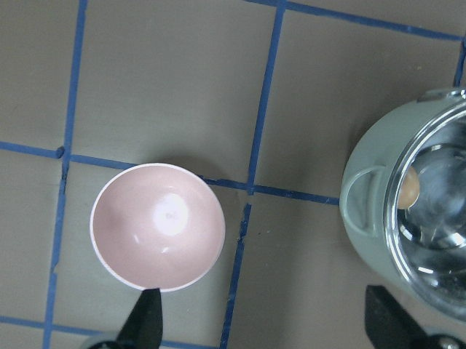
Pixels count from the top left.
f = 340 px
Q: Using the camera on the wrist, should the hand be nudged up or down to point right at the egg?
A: up
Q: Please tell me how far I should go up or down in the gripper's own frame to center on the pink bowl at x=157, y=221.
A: 32 mm down
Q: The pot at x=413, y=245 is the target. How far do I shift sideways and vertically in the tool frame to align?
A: 201 mm to the right / 54 mm down
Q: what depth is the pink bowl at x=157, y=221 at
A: 434 mm
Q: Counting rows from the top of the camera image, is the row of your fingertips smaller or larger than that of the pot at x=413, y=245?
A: larger
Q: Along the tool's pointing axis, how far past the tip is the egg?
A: 218 mm
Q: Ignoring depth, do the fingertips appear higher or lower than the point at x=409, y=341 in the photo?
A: higher
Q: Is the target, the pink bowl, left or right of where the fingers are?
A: left
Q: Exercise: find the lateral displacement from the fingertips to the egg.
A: 179 mm to the right
